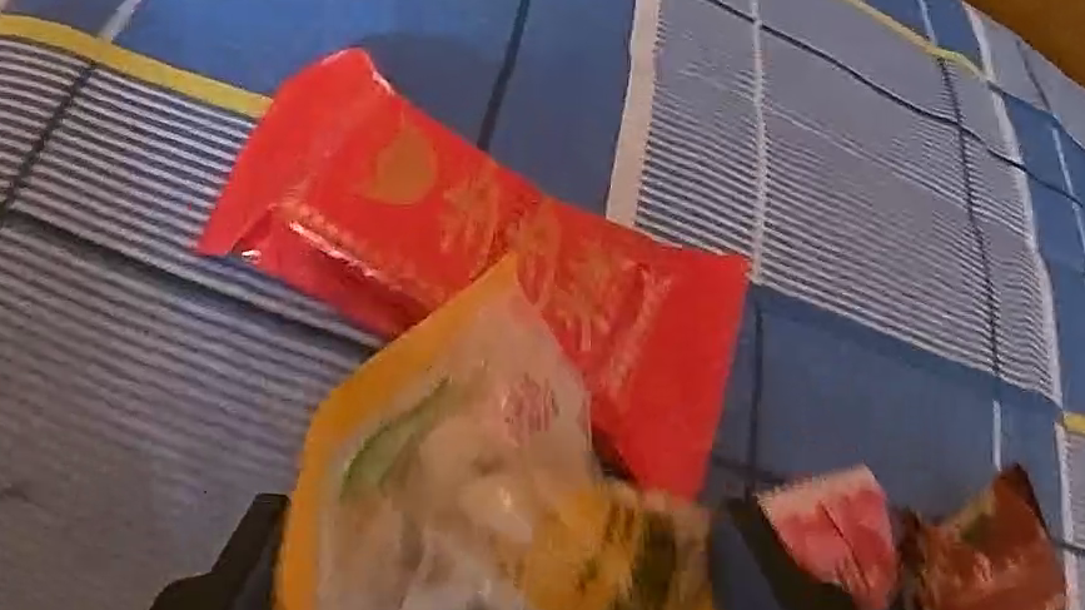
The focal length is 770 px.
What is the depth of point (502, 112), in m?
0.189
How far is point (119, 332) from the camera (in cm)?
13.6
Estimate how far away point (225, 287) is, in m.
0.147
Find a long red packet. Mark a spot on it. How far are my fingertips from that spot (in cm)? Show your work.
Where the fingertips would meet: at (505, 501), depth ≈ 13.1 cm
Long red packet: at (356, 201), depth ≈ 14.8 cm
Forward = object depth − fingertip depth = 14.8 − 13.1 = 1.7 cm
Right of the fingertips ≈ -2.9 cm
Down from the fingertips ≈ -5.4 cm
Total distance = √(forward² + right² + down²) = √(1.7² + (-2.9)² + (-5.4)²) = 6.4 cm
